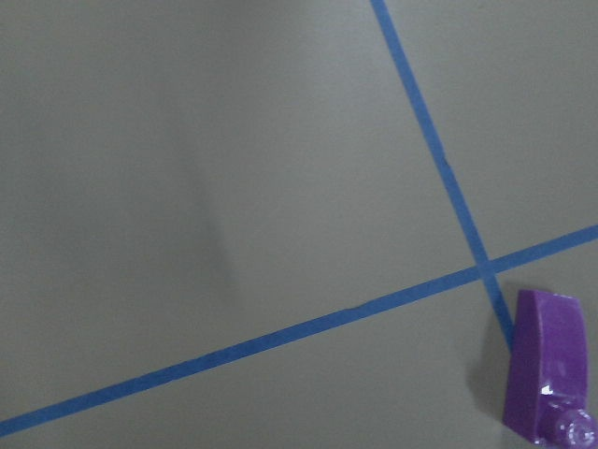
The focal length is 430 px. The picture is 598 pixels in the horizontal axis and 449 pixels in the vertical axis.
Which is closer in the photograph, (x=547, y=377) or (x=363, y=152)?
(x=547, y=377)

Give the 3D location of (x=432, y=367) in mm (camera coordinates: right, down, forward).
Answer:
(93, 98, 305)

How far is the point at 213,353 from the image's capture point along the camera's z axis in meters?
0.31

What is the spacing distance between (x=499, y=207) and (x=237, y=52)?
226mm

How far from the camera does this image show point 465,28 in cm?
33.2

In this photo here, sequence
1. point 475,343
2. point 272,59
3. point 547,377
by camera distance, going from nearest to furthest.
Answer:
point 547,377 → point 475,343 → point 272,59

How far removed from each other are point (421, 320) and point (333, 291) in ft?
0.22

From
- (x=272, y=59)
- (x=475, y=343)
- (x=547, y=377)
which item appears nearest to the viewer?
(x=547, y=377)

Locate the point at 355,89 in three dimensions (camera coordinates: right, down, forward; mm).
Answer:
(42, -103, 327)

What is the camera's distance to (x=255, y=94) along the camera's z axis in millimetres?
326

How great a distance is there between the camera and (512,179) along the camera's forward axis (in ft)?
1.05

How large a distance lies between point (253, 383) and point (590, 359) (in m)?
0.24

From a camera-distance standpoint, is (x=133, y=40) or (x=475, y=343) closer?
(x=475, y=343)

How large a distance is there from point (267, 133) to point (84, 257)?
160 millimetres

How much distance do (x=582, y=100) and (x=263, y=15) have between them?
0.25m

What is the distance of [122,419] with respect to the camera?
30.0 cm

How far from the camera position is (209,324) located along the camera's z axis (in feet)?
1.01

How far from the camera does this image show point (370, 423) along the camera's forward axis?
301 millimetres

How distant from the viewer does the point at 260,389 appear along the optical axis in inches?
11.92

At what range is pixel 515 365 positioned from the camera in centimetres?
29.8

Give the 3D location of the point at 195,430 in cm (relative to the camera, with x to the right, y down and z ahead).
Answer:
(-7.2, 14.0, 30.0)

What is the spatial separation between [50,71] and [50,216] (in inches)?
4.33

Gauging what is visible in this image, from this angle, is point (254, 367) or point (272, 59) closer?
point (254, 367)
